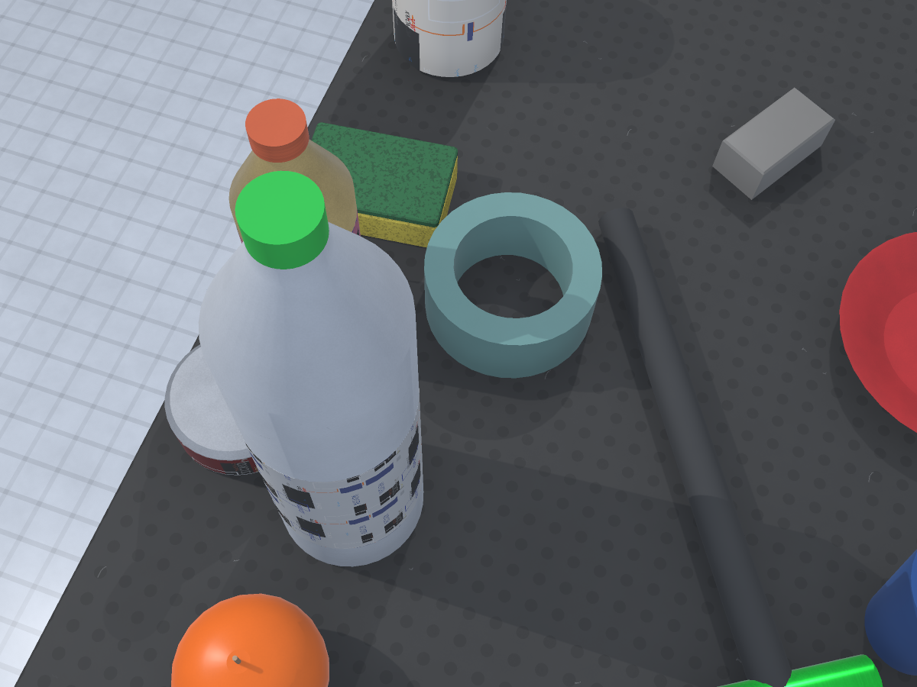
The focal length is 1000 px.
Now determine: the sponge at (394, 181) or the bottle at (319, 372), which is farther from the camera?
the sponge
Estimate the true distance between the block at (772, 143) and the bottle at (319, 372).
45.2 centimeters
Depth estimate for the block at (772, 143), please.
70.1 centimeters
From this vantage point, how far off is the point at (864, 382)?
63.0 centimeters
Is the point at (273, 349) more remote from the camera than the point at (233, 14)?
no
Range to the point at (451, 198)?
71.1 centimeters
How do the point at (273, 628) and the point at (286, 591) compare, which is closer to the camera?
the point at (273, 628)
